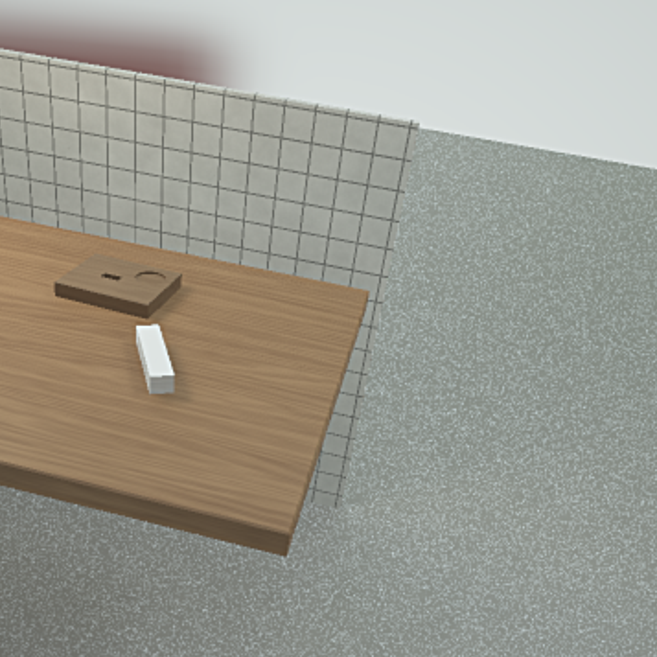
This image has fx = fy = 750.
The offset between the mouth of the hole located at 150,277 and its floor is 0.3 centimetres.
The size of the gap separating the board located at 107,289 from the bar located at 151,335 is 5.5 centimetres.
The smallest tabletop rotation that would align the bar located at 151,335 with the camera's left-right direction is 71°.
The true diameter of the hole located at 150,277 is 3.9 centimetres.
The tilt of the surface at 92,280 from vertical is 90°.
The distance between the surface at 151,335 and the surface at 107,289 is 12.9 centimetres.
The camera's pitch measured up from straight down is 62°.
